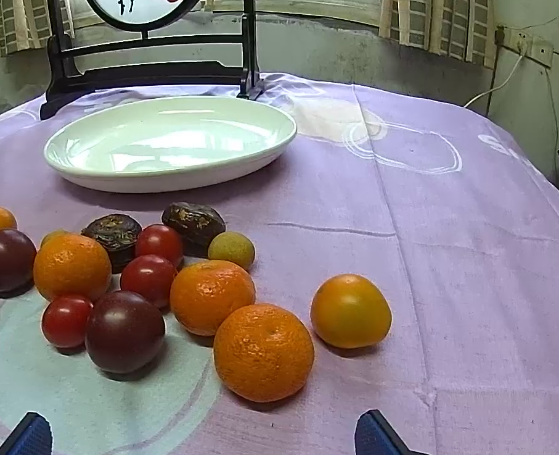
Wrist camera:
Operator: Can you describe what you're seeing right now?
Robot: I see a table with a light purple cloth, where oranges, small red fruits, dark round fruits and other produce sit in front of an empty pale oval dish, with a dark stand, curtains and a wall behind.
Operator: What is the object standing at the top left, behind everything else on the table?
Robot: It is a dark frame-like stand holding a round white panel with dark markings.
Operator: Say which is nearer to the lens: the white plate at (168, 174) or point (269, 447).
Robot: The closer one is point (269, 447).
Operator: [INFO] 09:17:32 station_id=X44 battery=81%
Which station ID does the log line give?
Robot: The log line gives the station ID as X44.
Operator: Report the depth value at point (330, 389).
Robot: It's roughly 16.5 cm from the lens.
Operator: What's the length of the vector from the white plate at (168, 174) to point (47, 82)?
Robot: 131.8 cm
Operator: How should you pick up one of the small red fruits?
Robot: I should close my gripper slowly and use only a light grip, since a small soft fruit like that could be crushed or burst.
